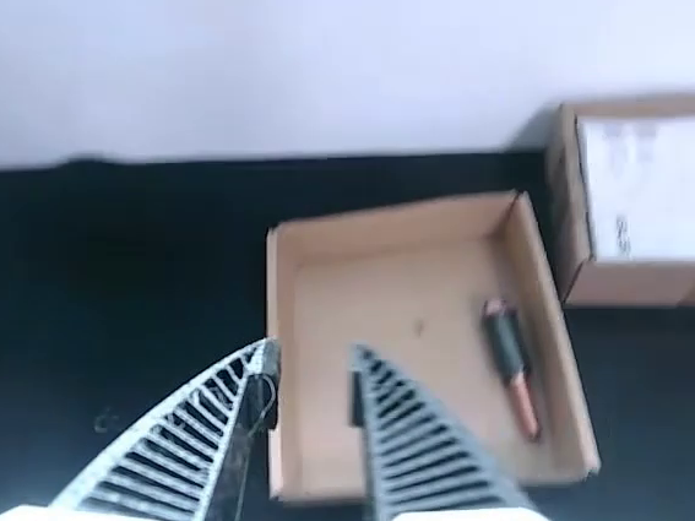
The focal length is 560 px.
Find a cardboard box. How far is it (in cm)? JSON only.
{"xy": [619, 175], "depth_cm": 31.8}
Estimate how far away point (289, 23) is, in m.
0.32
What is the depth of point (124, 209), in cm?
43.3
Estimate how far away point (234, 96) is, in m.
0.38
